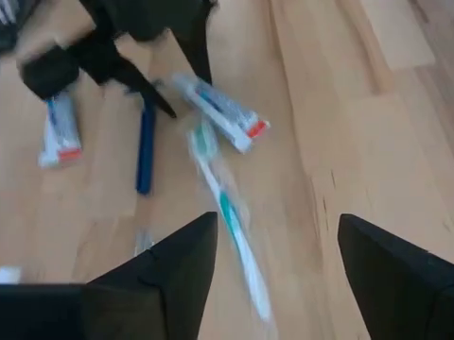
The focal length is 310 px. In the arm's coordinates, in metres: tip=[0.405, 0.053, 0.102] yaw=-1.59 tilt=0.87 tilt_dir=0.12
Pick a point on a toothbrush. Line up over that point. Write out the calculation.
Toothbrush: at (202, 138)
Spot straight below the gripper: (297, 279)
Error right in the picture ≈ -0.075 m
Error up in the picture ≈ 0.119 m
Picture right, in the arm's axes = (cos(yaw), sin(yaw)) = (cos(-1.59), sin(-1.59)) = (-0.019, -1.000)
Picture up, in the arm's axes = (-sin(yaw), cos(yaw)) = (1.000, -0.019)
Move = error right × picture right + error up × picture up = -0.075 × (-0.019, -1.000) + 0.119 × (1.000, -0.019) = (0.120, 0.073) m
Target = tip + move = (0.405, 0.053) + (0.120, 0.073) = (0.525, 0.126) m
Length of the move = √(0.120² + 0.073²) = 0.140 m
Lined up before moving (within 0.02 m)? 0.140 ≥ 0.02, so no
